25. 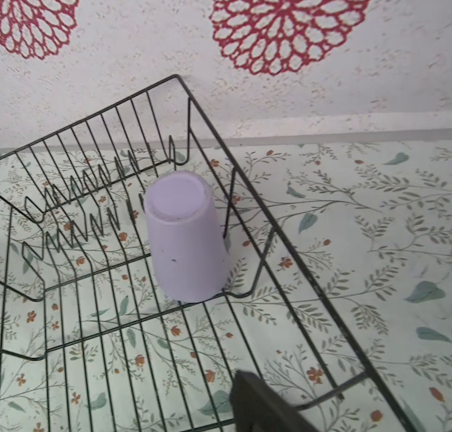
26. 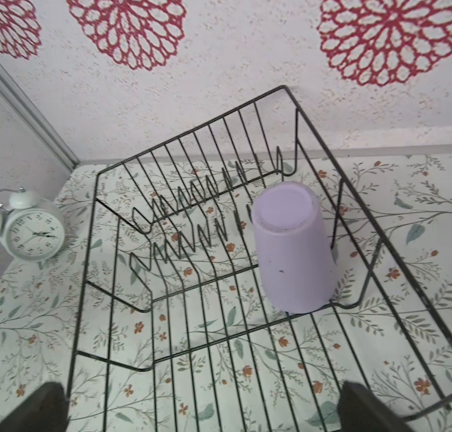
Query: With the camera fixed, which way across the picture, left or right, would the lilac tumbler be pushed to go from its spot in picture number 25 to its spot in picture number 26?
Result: right
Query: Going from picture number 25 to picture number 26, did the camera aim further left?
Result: yes
